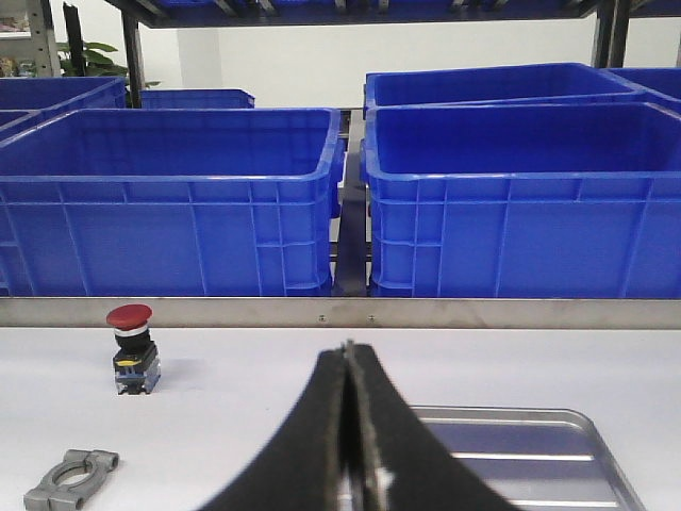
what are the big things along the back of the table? they're blue plastic bins.
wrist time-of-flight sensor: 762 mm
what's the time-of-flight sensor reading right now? it's reading 762 mm.
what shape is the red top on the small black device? it's round.
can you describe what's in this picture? a dark gripper points over a white table with a shallow grey tray, a grey ring-ended part and a small black device with a red top, with blue plastic bins on a rack behind.
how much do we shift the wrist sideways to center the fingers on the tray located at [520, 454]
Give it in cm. 13.2 cm right
